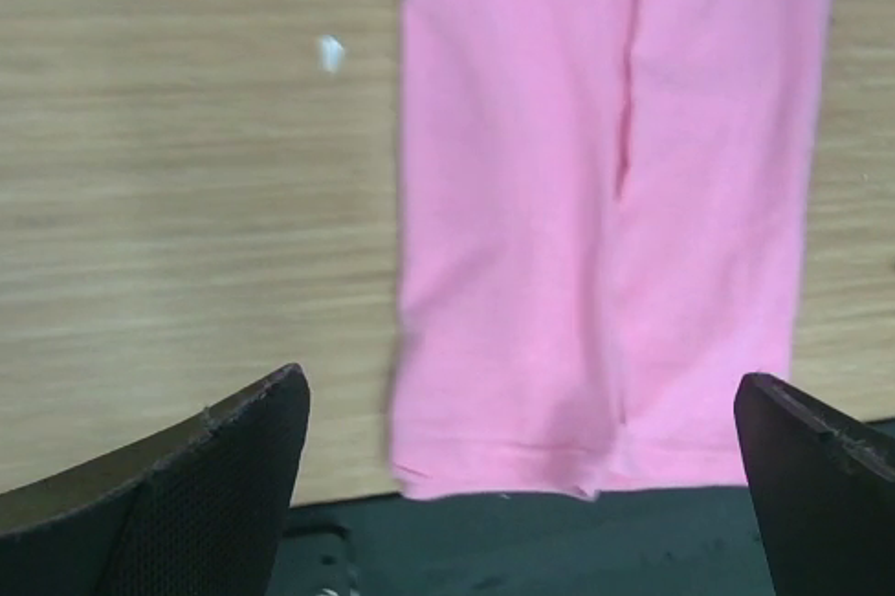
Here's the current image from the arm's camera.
**Question:** Which side edge of the image, left or right, would the pink cloth near (x=618, y=15) reach first if pushed sideways along the shortest route out?
**Answer:** Right

**Question:** Which way should the pink cloth near (x=618, y=15) slide to reach the farther side edge of the photo, right or left?
**Answer:** Left

